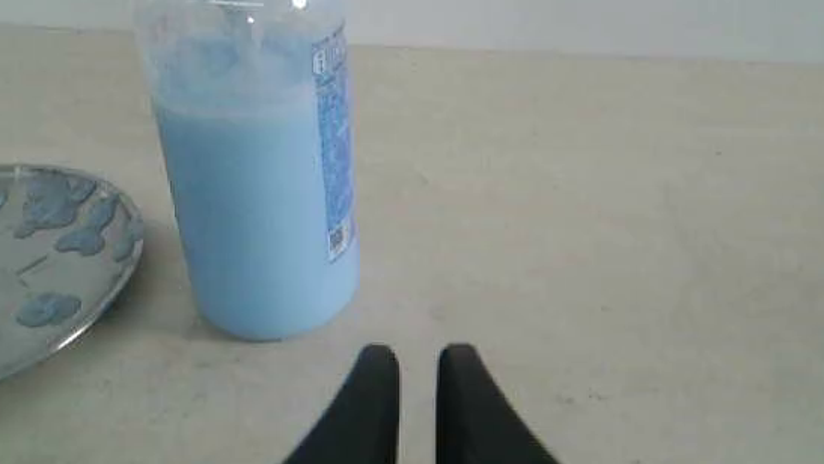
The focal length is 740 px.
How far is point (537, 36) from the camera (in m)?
0.64
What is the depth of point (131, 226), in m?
0.42
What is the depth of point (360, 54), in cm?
64.7
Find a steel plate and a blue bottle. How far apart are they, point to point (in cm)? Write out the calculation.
Steel plate: pixel (27, 264), depth ≈ 40.7 cm
Blue bottle: pixel (255, 154), depth ≈ 30.5 cm
Difference in the image plane ≈ 15.7 cm
Depth difference = 40.7 - 30.5 = 10.2 cm
Straight-line distance = √(difference in the image plane² + depth difference²) = √(15.7² + 10.2²) = 18.7 cm
